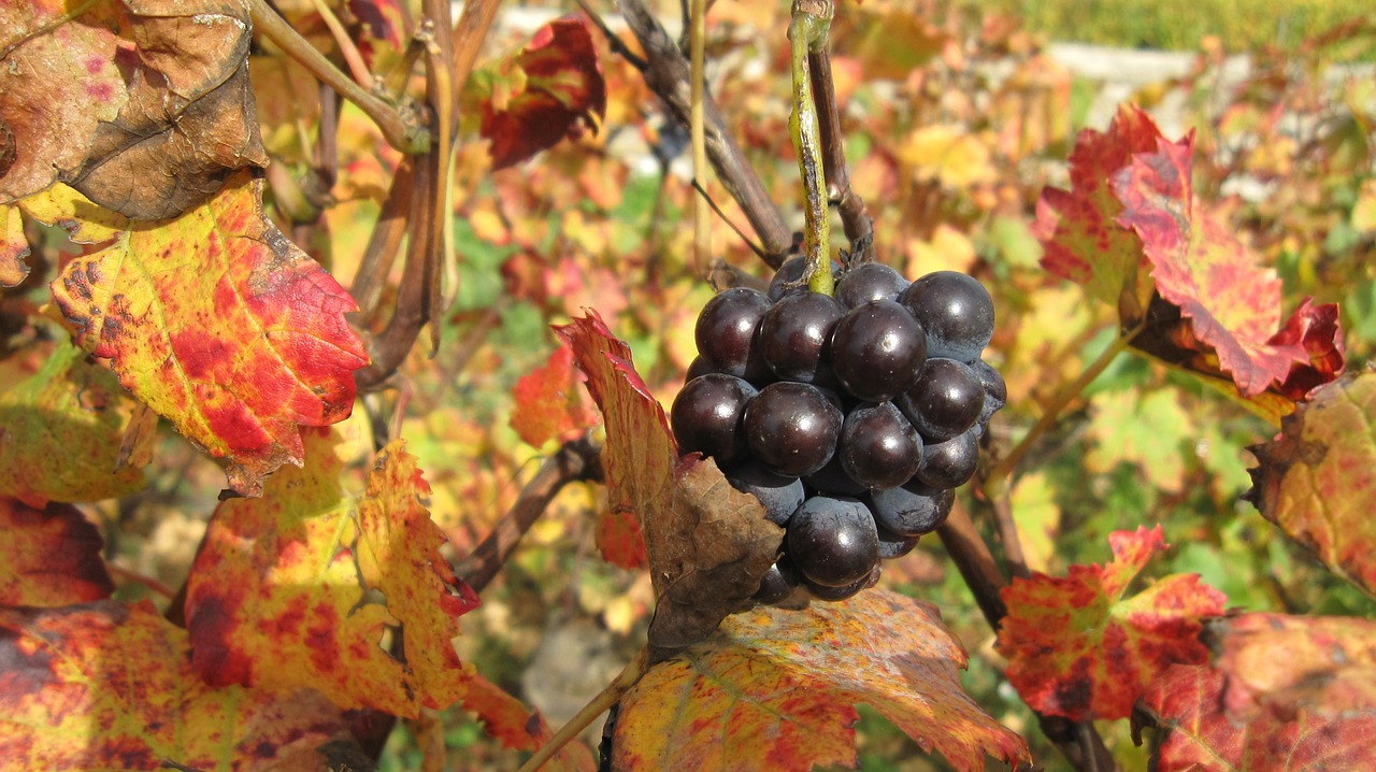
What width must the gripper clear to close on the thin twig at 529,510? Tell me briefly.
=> That'd be about 0.6 centimeters.
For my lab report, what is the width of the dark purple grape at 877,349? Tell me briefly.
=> That'd be about 1.3 centimeters.
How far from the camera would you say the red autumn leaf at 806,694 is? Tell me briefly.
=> About 15.3 centimeters from the camera.
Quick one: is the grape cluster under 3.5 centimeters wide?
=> No.
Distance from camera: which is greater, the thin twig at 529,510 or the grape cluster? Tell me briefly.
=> the thin twig
